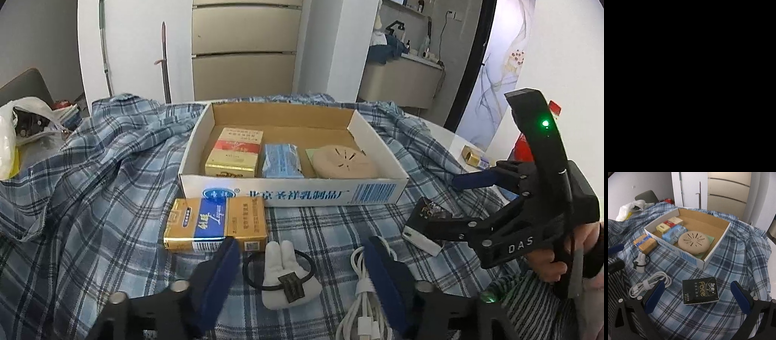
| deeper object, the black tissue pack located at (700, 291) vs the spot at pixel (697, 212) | The spot at pixel (697, 212). |
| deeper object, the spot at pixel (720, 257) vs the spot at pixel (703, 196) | The spot at pixel (703, 196). |
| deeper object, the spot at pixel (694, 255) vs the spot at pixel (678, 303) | The spot at pixel (694, 255). |
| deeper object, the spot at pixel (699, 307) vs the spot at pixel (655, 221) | The spot at pixel (655, 221). |
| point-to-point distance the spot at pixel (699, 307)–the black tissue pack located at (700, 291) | 0.04 metres. |
